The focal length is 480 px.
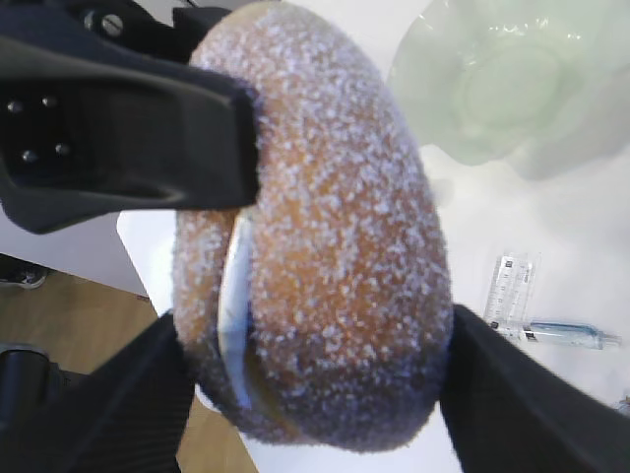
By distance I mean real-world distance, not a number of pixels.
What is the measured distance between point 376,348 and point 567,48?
18.51 inches

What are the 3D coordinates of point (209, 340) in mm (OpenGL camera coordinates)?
(-20, -23, -90)

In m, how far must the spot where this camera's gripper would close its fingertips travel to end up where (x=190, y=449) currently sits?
1.691

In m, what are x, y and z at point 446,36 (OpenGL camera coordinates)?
(0.138, 0.192, -0.518)

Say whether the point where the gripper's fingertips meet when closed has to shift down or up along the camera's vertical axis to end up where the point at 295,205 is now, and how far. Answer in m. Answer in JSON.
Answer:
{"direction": "up", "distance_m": 0.027}

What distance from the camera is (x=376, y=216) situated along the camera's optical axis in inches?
3.10

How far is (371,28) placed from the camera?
0.648m

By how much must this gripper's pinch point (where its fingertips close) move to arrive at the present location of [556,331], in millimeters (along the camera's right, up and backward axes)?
(183, -61, -247)

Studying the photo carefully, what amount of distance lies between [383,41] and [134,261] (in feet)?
1.663

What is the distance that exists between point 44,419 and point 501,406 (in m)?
0.074

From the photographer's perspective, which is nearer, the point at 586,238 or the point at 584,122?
the point at 586,238

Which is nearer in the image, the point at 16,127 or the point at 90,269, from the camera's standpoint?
the point at 16,127

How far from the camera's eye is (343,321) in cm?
8.1

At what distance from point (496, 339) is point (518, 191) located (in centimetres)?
36.7

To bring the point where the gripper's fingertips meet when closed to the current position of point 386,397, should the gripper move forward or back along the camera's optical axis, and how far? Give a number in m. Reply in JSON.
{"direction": "back", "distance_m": 0.036}

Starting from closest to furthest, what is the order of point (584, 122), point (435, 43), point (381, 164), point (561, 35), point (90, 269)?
point (381, 164) < point (584, 122) < point (561, 35) < point (435, 43) < point (90, 269)

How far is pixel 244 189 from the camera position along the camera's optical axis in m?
0.080

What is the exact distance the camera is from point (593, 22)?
43.8 cm

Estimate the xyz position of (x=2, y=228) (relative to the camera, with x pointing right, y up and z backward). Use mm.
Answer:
(-759, -26, -1176)

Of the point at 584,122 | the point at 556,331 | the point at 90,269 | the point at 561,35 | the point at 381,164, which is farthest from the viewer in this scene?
the point at 90,269

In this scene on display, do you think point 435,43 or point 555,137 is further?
point 435,43

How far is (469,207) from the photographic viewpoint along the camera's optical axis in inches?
17.90

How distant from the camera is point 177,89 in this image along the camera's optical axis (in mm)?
79

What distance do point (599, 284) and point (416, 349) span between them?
13.51 inches

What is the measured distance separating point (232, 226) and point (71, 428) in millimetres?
39

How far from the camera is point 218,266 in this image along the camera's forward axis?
0.087 metres

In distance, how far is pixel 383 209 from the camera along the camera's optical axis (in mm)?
79
